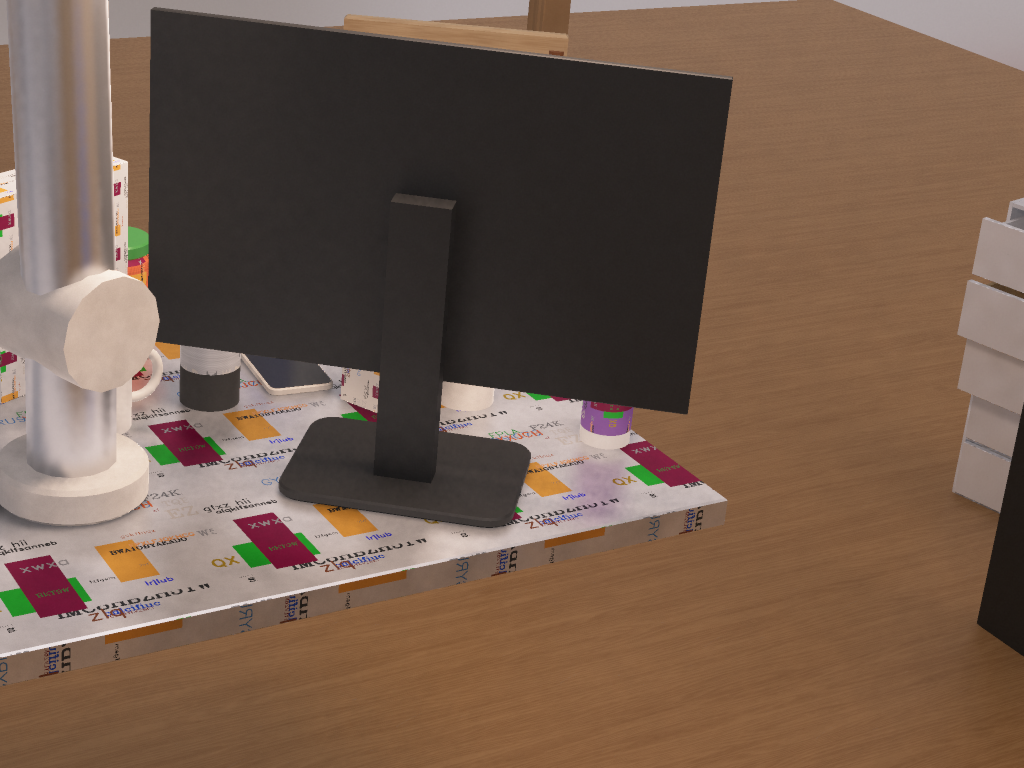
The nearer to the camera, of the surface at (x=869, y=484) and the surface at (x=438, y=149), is the surface at (x=438, y=149).
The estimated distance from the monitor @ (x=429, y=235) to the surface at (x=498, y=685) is 155 centimeters.
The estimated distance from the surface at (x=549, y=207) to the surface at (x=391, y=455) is 28 centimeters.
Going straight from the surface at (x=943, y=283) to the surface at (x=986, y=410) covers 130 centimeters.
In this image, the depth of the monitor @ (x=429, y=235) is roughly 171 centimeters.
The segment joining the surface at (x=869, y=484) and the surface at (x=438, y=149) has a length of 239 centimeters.
